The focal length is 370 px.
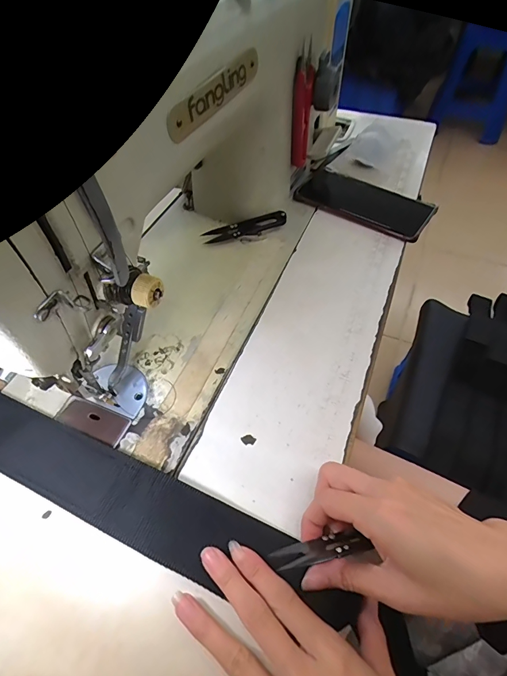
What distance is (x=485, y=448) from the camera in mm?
743

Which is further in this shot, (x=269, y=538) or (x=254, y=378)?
(x=254, y=378)

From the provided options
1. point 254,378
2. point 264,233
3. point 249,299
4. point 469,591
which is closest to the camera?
point 469,591

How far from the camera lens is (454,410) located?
0.782 metres

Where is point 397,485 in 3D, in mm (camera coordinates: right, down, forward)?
(90, 93, 235)

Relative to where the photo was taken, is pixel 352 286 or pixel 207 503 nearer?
pixel 207 503

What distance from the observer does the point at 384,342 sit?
1.298 meters

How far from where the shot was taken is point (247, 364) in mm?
343

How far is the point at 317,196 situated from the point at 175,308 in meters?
0.296

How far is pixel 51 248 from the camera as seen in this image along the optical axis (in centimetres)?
18.3

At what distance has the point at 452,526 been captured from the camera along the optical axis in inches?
8.53

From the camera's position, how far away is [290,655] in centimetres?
20.5

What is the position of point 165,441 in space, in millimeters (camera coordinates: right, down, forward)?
(-71, 83, 302)

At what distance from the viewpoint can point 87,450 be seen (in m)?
0.291

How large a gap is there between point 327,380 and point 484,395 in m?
0.640

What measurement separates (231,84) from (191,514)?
1.002ft

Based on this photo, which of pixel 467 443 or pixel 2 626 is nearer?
pixel 2 626

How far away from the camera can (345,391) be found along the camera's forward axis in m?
0.327

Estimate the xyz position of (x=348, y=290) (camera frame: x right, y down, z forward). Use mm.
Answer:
(99, -49, 390)

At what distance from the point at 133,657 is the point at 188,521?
0.078m

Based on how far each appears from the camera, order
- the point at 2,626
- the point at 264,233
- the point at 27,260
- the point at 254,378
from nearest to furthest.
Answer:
the point at 27,260
the point at 2,626
the point at 254,378
the point at 264,233

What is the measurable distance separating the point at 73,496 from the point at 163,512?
0.068 metres

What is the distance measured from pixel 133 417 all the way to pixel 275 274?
0.206 metres
